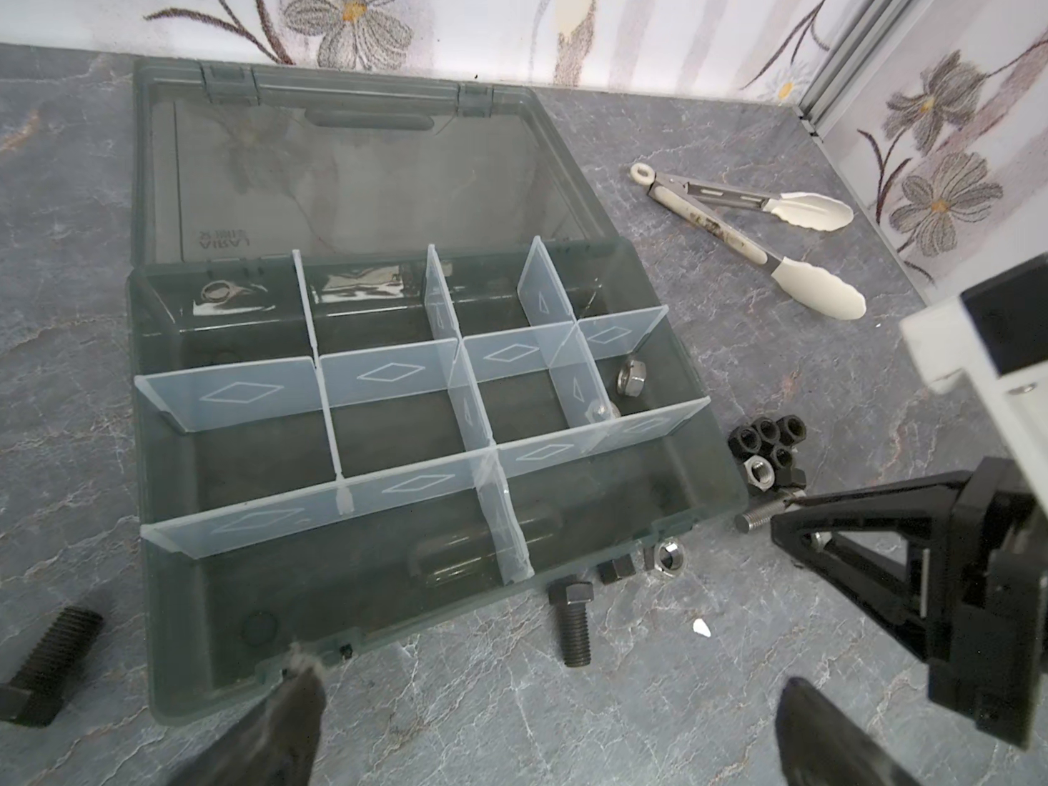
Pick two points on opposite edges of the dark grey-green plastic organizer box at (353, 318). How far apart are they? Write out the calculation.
Physical size ≈ 34.2 cm
Opposite edges: (134, 402), (609, 221)
Size in pixels = √((609 - 134)² + (402 - 221)²) = 508 px
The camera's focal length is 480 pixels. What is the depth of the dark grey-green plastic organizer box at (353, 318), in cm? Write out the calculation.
Distance from the camera = focal length × physical size / size in pixels = 480 × 34.2 / 508 = 32.3 cm
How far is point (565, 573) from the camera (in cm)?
24.0
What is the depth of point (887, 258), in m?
0.537
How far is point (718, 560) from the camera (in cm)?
32.1
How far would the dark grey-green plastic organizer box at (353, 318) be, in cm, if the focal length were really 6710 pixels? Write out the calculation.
Distance from the camera = focal length × physical size / size in pixels = 6710 × 34.2 / 508 = 451.7 cm
